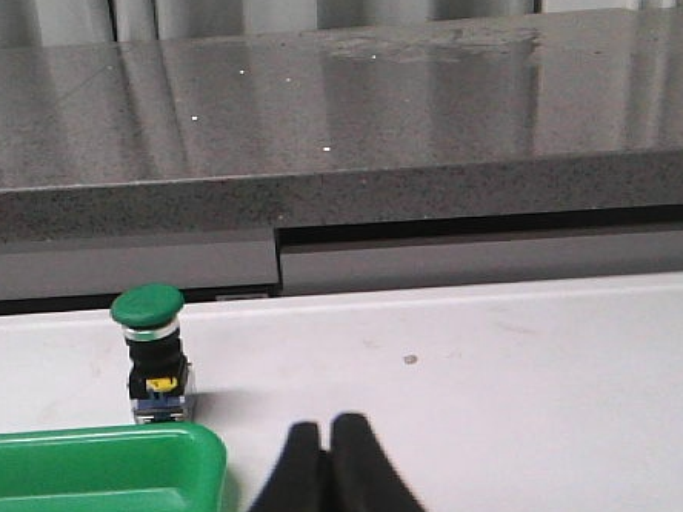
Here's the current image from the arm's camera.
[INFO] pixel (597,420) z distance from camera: 417 mm
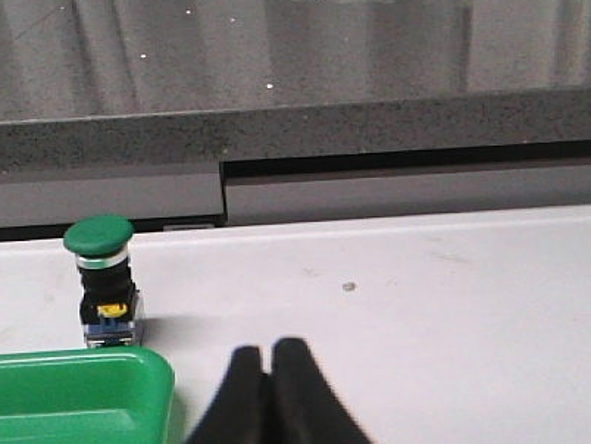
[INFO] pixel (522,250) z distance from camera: 515 mm
